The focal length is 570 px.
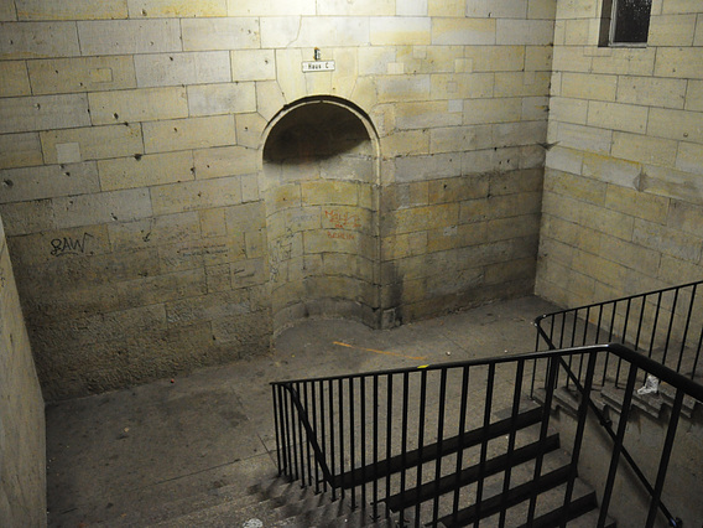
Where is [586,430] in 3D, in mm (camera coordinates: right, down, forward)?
(2397, 1702, 5796)

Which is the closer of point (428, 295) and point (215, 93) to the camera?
point (215, 93)

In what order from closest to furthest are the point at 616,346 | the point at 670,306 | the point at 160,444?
the point at 616,346, the point at 160,444, the point at 670,306

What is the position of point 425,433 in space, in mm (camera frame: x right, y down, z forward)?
(719, 1649, 5549)

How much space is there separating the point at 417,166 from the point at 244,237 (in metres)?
2.37

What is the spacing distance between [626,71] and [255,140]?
14.5 ft

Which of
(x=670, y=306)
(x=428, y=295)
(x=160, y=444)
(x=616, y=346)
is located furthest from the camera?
(x=428, y=295)

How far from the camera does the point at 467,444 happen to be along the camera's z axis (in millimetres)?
5490

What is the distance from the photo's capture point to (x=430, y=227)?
760 cm

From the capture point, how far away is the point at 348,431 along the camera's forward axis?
5.69 metres

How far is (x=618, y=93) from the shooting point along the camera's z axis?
6828 mm

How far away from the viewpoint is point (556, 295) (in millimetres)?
8248

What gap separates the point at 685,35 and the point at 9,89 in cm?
676

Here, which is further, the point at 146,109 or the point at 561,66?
the point at 561,66

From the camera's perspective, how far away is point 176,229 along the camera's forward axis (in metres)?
6.22

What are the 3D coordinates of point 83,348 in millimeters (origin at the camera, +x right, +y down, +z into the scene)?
(-2883, 913, 6151)

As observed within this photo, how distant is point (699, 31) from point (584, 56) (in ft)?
4.83

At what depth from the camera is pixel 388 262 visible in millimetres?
7488

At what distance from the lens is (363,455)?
3.52 m

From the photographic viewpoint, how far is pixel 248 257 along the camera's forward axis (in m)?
6.67

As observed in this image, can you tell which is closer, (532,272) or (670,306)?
(670,306)

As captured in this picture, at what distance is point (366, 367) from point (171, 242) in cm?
269

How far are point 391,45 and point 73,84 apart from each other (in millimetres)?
3444
